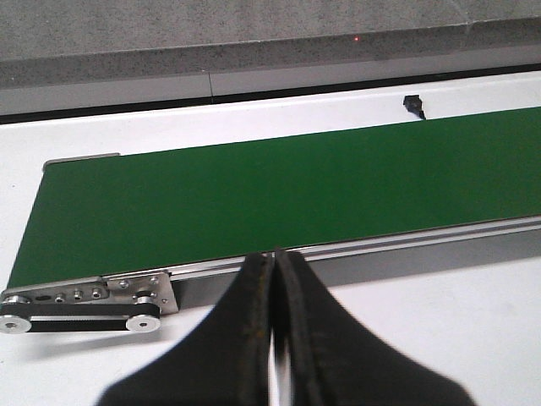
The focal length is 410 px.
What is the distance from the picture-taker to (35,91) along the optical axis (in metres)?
0.579

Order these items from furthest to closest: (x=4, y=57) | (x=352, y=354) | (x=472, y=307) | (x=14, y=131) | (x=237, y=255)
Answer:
1. (x=14, y=131)
2. (x=4, y=57)
3. (x=472, y=307)
4. (x=237, y=255)
5. (x=352, y=354)

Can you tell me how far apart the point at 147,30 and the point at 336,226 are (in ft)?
1.322

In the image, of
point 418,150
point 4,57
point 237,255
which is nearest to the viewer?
point 237,255

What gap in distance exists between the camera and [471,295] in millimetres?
396

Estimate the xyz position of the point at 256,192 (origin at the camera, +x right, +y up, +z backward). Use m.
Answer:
(-0.014, -0.008, -0.400)

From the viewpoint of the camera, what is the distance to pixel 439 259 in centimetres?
42.6

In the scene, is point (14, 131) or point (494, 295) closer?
point (494, 295)

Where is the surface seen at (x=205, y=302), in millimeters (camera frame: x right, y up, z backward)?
(-63, -113, -398)

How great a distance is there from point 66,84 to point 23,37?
0.086 m

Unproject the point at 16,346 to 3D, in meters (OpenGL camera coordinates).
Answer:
(-0.227, -0.144, -0.371)

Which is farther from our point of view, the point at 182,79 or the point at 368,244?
the point at 182,79

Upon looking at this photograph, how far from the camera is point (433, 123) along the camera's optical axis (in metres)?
0.466

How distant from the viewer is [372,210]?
38.1 centimetres

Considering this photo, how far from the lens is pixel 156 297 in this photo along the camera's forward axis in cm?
36.3

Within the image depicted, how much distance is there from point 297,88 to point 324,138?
20.6 cm

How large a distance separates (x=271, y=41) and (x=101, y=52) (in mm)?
222

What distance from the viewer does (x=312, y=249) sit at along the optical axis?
14.04 inches

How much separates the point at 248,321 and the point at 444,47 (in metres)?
0.622

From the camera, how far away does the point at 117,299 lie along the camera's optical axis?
0.353m

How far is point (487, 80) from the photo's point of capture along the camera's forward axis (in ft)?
2.140

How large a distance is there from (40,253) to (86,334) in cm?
8.5

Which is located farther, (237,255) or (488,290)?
(488,290)
